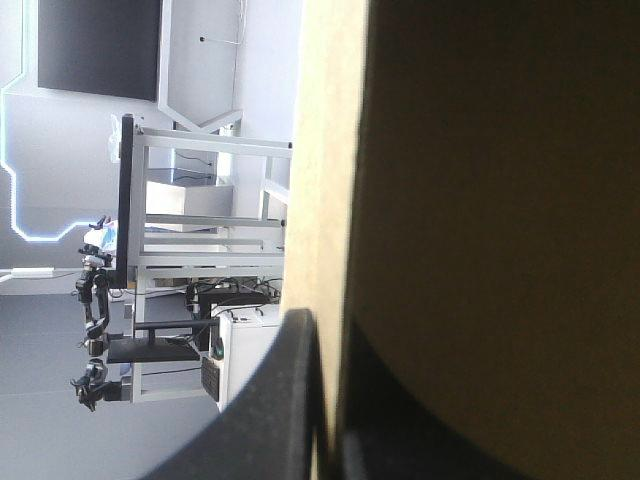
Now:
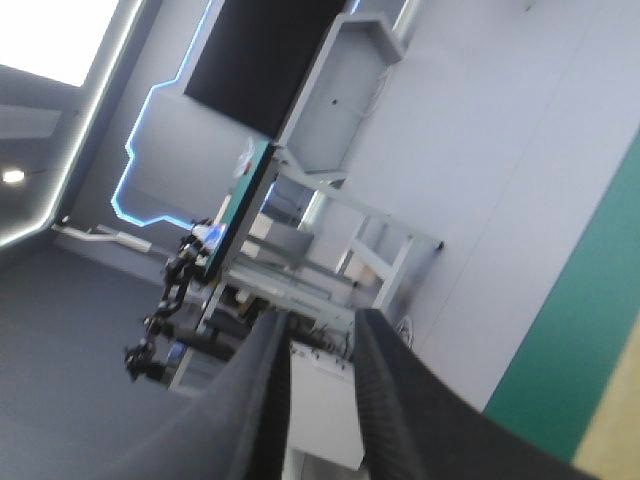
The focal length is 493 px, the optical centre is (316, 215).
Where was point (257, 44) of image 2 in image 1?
[92, 5]
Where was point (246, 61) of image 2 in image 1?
[89, 28]
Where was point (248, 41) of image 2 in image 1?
[81, 5]
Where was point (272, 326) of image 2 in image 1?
on the gripper
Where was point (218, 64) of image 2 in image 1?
[60, 42]
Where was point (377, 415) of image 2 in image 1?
on the gripper
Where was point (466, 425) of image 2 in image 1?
on the gripper
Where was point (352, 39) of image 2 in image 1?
out of view
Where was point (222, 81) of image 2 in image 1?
[72, 59]
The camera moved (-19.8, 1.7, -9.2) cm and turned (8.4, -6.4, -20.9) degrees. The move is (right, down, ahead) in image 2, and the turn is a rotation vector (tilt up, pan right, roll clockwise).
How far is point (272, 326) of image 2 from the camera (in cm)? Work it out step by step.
Match in image 1: it moves with the camera, so can't triangulate
Depth by eye: about 10.6 cm
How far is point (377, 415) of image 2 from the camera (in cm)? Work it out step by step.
Match in image 1: it moves with the camera, so can't triangulate
Depth by eye: about 8.9 cm
